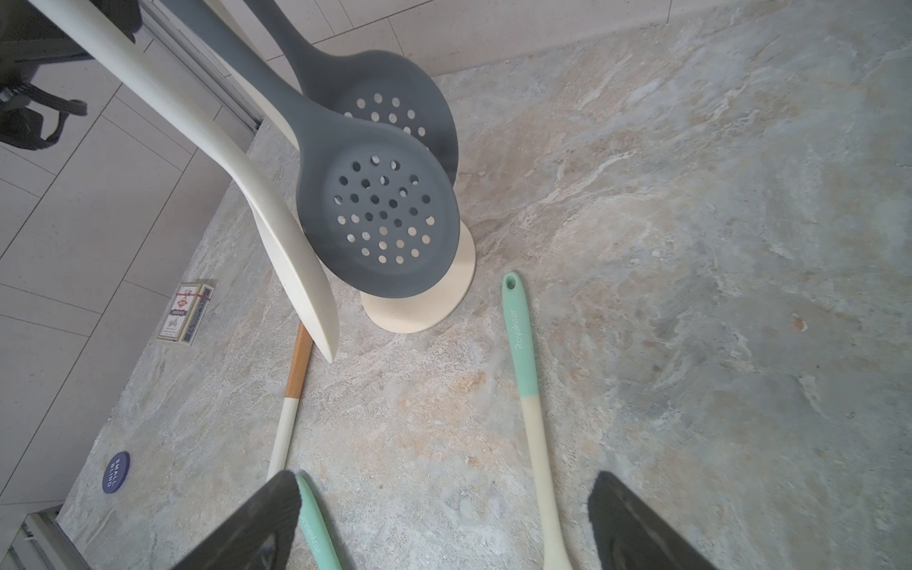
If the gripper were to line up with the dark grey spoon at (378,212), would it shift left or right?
left
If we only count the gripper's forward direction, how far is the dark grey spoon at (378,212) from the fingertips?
15.2 cm
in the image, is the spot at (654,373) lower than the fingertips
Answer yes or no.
no
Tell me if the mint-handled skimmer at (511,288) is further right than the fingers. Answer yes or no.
yes
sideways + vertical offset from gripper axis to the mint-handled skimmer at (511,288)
right: 6.3 cm and down: 3.6 cm
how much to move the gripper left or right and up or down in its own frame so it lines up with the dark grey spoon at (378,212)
left: 4.4 cm and up: 4.2 cm
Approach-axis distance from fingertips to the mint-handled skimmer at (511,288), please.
21.2 cm
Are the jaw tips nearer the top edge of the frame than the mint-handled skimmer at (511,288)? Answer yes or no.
no
